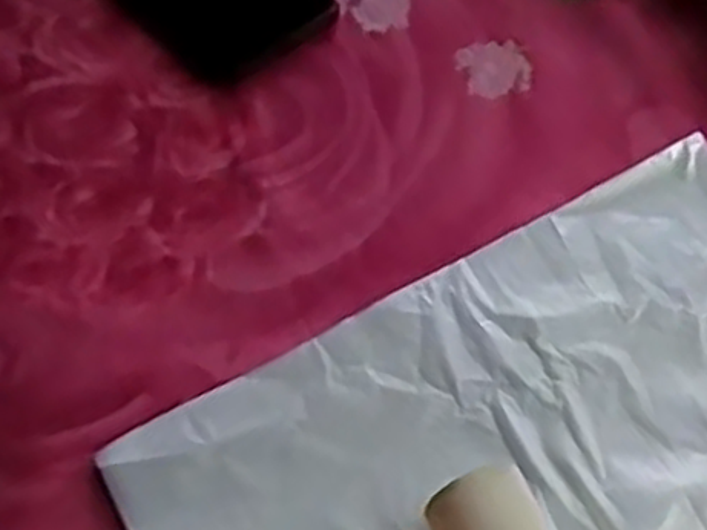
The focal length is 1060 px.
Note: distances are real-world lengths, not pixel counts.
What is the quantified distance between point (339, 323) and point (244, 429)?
0.206ft

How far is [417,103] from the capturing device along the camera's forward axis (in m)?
0.548

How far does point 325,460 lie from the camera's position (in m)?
0.431

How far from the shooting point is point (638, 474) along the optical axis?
0.407 m

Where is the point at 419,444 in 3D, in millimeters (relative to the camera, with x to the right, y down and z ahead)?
(27, 74, 426)

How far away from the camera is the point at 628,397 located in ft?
1.406

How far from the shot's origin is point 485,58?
21.98 inches

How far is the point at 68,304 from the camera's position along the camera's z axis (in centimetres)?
50.1

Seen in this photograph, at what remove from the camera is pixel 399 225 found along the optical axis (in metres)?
0.504

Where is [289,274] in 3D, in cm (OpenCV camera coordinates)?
(-2.8, 0.6, 49.2)

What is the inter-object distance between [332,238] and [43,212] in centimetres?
14.1

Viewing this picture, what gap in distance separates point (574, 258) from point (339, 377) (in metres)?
0.117

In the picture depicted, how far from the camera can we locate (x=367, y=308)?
1.544 ft

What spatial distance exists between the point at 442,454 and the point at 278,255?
0.131 m

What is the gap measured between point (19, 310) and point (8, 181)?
0.080 metres

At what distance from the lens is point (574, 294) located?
0.460m

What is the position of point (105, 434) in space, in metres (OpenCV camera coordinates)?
(-0.103, 0.073, 0.459)
